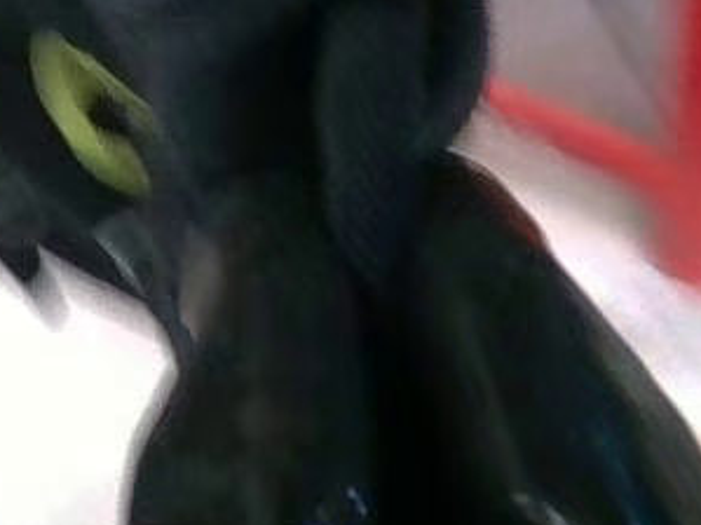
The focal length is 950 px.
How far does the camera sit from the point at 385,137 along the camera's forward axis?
70 mm

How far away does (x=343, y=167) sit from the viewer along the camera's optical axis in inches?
2.74

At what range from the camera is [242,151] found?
0.255ft

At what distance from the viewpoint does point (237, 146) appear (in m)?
0.078

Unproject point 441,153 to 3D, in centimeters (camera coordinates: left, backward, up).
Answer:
(-0.7, -7.5, 0.8)

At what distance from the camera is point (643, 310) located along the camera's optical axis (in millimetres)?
661

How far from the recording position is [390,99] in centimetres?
7.0

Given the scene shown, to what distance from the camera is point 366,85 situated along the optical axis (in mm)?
69

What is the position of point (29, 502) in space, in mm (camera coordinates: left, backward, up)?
(245, -707, -184)

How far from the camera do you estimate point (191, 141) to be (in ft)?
0.263

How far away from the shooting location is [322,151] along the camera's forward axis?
0.072m
